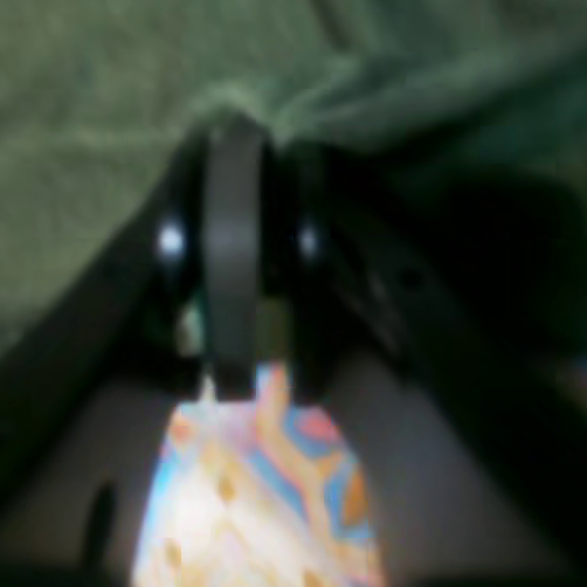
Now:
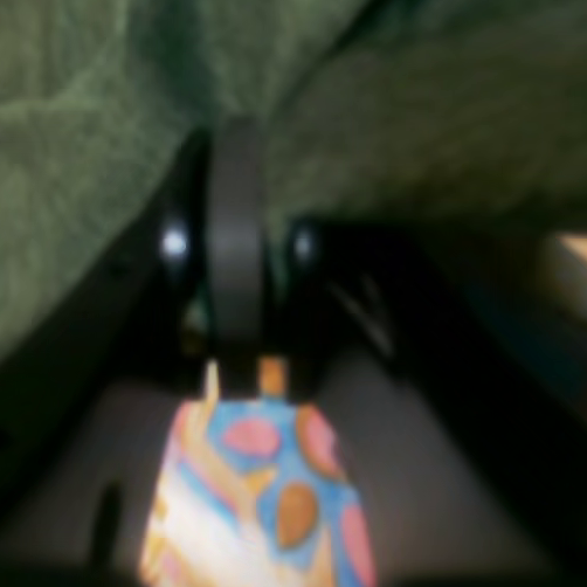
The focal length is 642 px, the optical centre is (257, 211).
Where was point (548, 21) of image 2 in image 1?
out of view
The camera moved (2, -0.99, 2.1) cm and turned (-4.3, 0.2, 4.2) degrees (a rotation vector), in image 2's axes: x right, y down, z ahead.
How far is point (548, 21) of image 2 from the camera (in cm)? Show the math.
Match in image 1: out of view, so can't triangulate
Depth ≈ 8.7 cm
